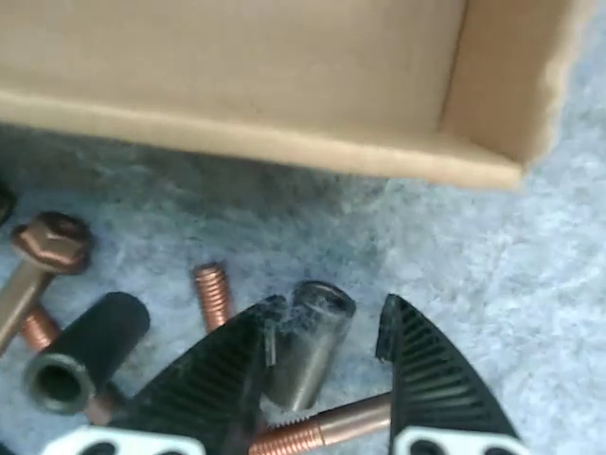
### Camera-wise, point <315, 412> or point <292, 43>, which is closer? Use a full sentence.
Comparing how far point <315, 412> and point <292, 43> are from the camera, the nearer is point <292, 43>.

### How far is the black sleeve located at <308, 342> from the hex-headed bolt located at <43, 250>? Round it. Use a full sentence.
The distance of the black sleeve located at <308, 342> from the hex-headed bolt located at <43, 250> is about 7 centimetres.

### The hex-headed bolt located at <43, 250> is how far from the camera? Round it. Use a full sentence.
The z-distance from the camera to the hex-headed bolt located at <43, 250> is 11 centimetres.

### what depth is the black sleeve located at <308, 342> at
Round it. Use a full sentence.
The distance from the camera to the black sleeve located at <308, 342> is 11 centimetres.

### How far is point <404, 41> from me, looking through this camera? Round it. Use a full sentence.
The distance from the camera to point <404, 41> is 11 centimetres.

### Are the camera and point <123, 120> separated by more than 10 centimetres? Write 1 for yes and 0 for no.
0

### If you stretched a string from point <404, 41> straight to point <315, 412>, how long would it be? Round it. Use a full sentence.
Point <404, 41> and point <315, 412> are 11 centimetres apart.

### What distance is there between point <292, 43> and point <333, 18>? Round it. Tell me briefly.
Straight-line distance, point <292, 43> to point <333, 18>: 1 centimetre.

